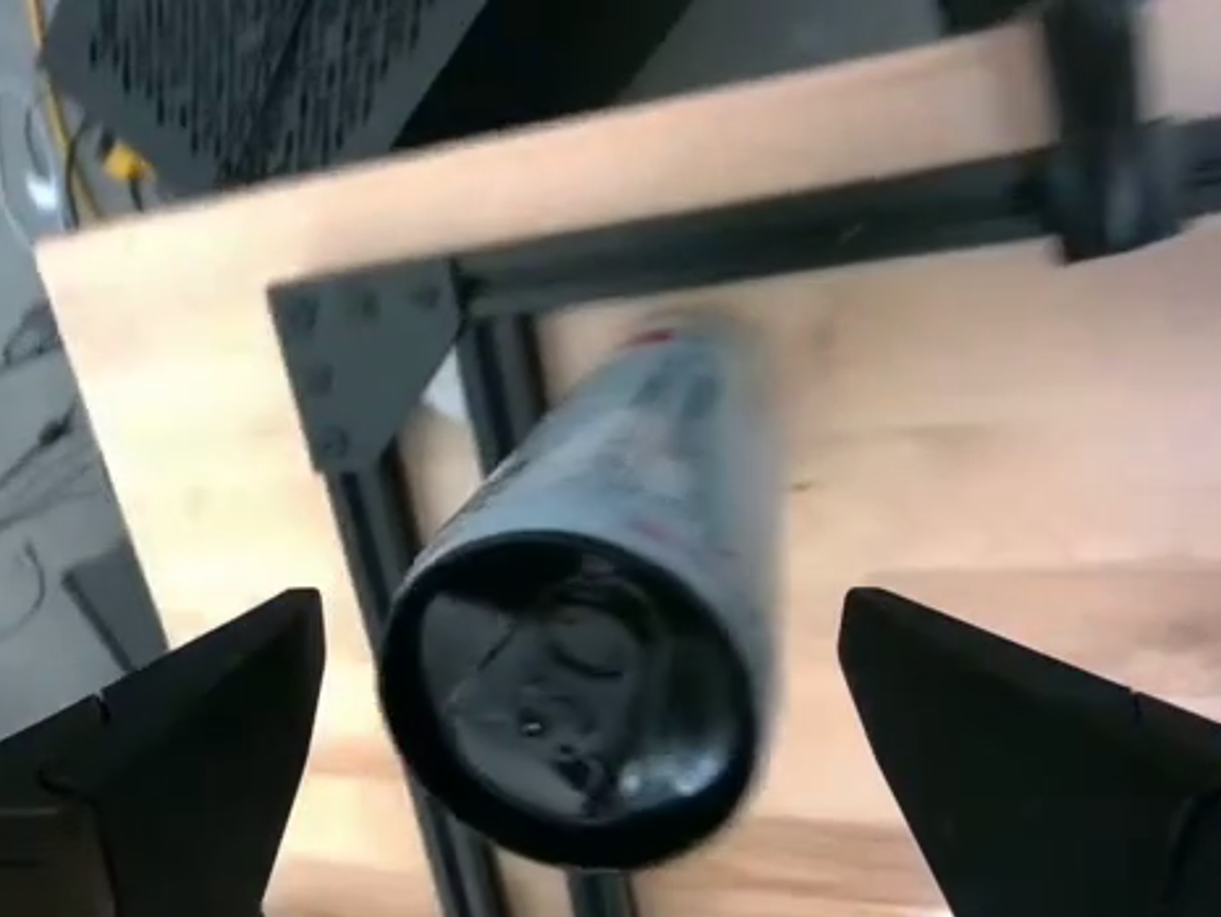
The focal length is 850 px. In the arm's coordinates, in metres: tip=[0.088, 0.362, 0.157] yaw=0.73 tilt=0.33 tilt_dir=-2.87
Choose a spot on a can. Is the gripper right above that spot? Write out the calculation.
Can: at (575, 687)
Spot straight below the gripper: (584, 625)
Gap right in the picture ≈ -0.001 m
Gap up in the picture ≈ -0.010 m
Picture right, in the arm's axes = (cos(yaw), sin(yaw)) = (cos(0.73), sin(0.73)) = (0.745, 0.667)
Picture up, in the arm's axes = (-sin(yaw), cos(yaw)) = (-0.667, 0.745)
Move = gap right * picture right + gap up * picture up = -0.001 * (0.745, 0.667) + (-0.010) * (-0.667, 0.745) = (0.006, -0.008) m
Target = tip + move = (0.088, 0.362) + (0.006, -0.008) = (0.094, 0.354) m
Distance to move = sqrt(0.006^2 + (-0.008)^2) = 0.010 m
Lined up (within 0.02 m)? 0.010 < 0.02, so yes
